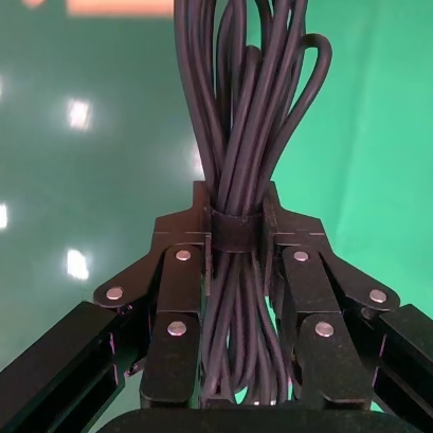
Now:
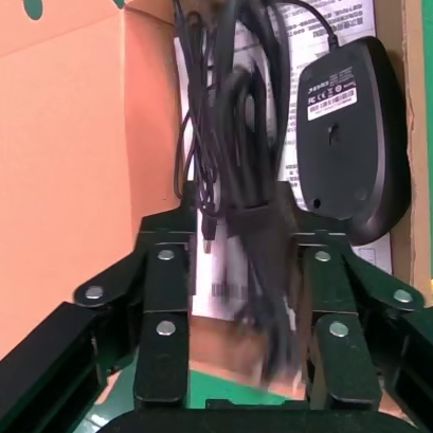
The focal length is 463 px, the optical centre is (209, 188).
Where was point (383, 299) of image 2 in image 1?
on the gripper
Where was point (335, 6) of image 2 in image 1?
out of view
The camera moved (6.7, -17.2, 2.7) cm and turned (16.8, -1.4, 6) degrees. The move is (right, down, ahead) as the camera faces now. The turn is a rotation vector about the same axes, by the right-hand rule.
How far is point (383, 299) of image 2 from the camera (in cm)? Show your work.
In image 1: it moves with the camera, so can't triangulate
Depth by eye ≈ 10.6 cm
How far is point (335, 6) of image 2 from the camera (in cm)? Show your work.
In image 1: out of view, so can't triangulate
Depth by eye ≈ 24.2 cm
